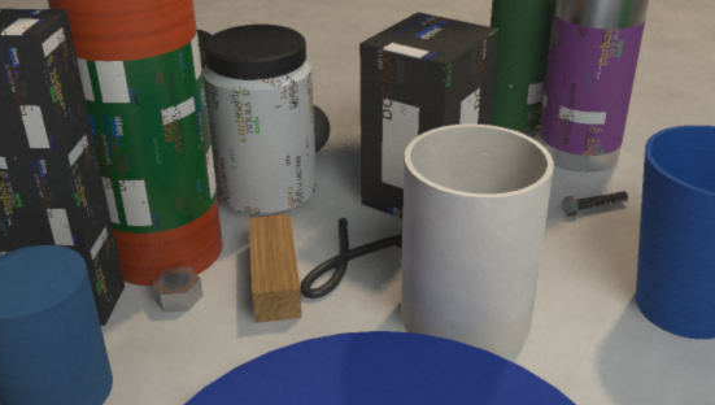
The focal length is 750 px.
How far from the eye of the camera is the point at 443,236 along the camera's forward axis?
37.9 cm

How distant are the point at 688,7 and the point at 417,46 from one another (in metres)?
0.597

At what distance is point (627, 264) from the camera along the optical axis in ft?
1.599

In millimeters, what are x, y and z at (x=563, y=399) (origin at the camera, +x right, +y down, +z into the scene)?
(102, 96, 373)

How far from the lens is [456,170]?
0.436 metres

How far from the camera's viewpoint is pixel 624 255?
49.6 centimetres

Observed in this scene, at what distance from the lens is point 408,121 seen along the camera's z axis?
489mm

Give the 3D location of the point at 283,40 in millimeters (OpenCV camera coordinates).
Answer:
(-49, -108, 498)

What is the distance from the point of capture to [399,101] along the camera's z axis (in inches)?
19.11

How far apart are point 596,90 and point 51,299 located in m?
0.393

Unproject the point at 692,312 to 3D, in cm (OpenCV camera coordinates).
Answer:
(18.6, 6.1, 41.7)

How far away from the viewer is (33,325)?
1.132 feet

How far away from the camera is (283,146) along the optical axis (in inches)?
19.96

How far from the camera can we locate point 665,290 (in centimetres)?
42.0

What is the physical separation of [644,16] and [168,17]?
0.336m
